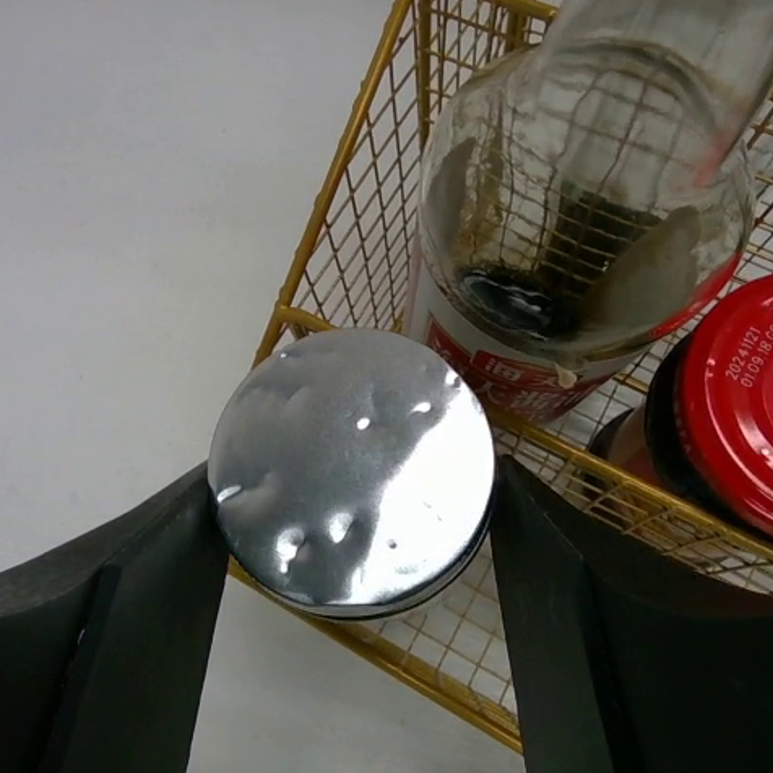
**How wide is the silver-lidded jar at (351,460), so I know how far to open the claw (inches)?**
2.0

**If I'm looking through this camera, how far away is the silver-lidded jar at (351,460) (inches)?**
4.6

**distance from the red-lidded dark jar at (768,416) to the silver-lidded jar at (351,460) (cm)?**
9.6

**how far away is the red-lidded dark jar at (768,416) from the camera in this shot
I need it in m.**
0.143

